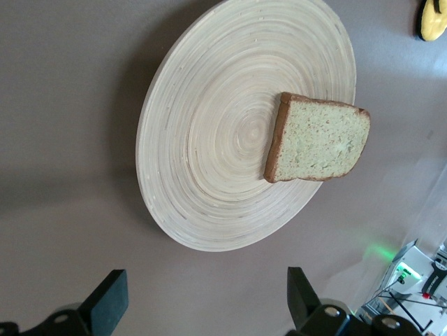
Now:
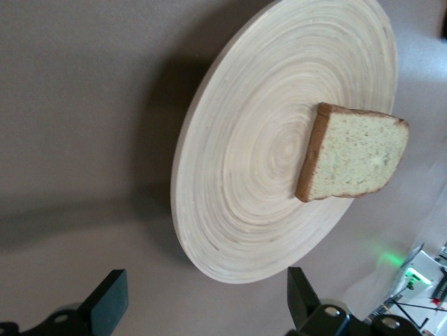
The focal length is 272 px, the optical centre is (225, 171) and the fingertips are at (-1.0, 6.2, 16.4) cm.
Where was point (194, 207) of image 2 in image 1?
[159, 177]
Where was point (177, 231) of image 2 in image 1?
[143, 195]
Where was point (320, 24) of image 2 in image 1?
[272, 22]
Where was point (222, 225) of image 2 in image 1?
[190, 197]
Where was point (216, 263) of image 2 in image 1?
[183, 230]
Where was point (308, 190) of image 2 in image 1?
[273, 172]
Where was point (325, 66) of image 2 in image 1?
[284, 58]
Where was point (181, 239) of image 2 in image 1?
[147, 203]
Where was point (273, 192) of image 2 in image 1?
[241, 172]
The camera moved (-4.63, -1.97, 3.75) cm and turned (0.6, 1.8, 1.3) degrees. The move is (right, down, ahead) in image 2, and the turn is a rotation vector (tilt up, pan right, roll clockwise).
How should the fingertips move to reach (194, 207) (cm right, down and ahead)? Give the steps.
Match in image 1: (159, 177)
Lens distortion: small
With the camera's turn undone = (159, 177) rotated by (-0.6, -1.8, -1.3) degrees = (150, 182)
Shift in x = 150 - 194 = -44 px
Pixels from centre = 150 - 225 = -75 px
Depth = (focal length * move right - pixels from centre * move ahead) / shift = (272 * (-4.63) - (-75) * 3.75) / (-44) = (-1259.36 - (-281.25)) / (-44) = -978.11 / (-44) = 22.2 cm
Right of the camera = (x - centre x) * depth / focal length = (194 - 225) * 22.2 / 272 = -2.5 cm
Down from the camera = (y - centre y) * depth / focal length = (207 - 171) * 22.2 / 272 = 2.9 cm
From the fingertips = (right, down, depth) - fingertips = (-2.5, 2.9, 22.2) - (-1.0, 6.2, 16.4) = (-1.5, -3.3, 5.8) cm
Would the fingertips close on that exact spot? no
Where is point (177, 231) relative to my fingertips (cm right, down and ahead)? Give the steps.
Match in image 1: (143, 195)
Lens distortion: small
With the camera's turn undone = (143, 195) rotated by (-0.6, -1.8, -1.3) degrees = (134, 200)
Shift in x = 134 - 177 = -43 px
Pixels from centre = 134 - 225 = -91 px
Depth = (focal length * move right - pixels from centre * move ahead) / shift = (272 * (-4.63) - (-91) * 3.75) / (-43) = (-1259.36 - (-341.25)) / (-43) = -918.11 / (-43) = 21.4 cm
Right of the camera = (x - centre x) * depth / focal length = (177 - 225) * 21.4 / 272 = -3.8 cm
Down from the camera = (y - centre y) * depth / focal length = (231 - 171) * 21.4 / 272 = 4.7 cm
From the fingertips = (right, down, depth) - fingertips = (-3.8, 4.7, 21.4) - (-1.0, 6.2, 16.4) = (-2.8, -1.5, 5.0) cm
Would the fingertips close on that exact spot? no
